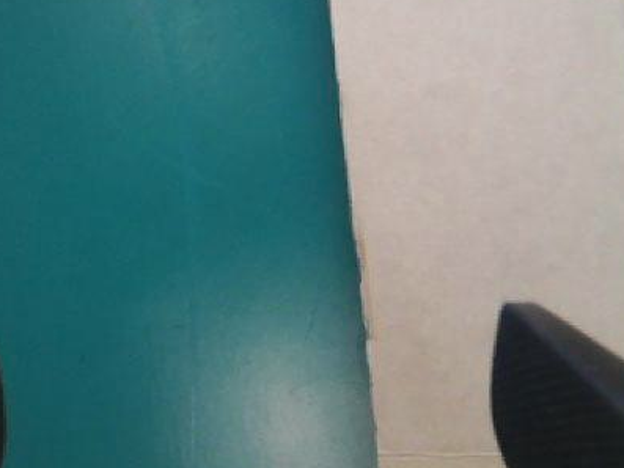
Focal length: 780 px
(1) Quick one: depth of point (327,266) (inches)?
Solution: 12.0 inches.
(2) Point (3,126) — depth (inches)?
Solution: Somewhere near 14.4 inches.
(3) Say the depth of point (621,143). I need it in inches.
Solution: Looks like 10.7 inches.
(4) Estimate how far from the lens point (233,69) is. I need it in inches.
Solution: 12.8 inches from the camera.
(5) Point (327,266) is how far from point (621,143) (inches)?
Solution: Estimated: 4.4 inches.
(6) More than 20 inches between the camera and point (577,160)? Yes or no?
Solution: no
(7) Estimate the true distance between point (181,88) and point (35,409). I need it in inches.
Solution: Close to 6.2 inches.
